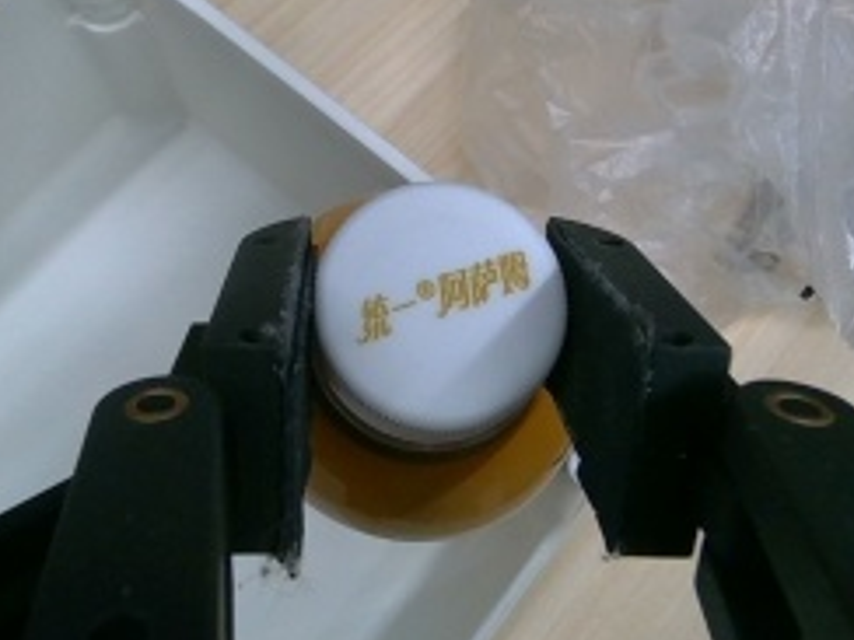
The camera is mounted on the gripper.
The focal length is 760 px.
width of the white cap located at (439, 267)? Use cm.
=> roughly 3 centimeters
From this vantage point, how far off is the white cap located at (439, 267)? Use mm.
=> It's about 90 millimeters away.
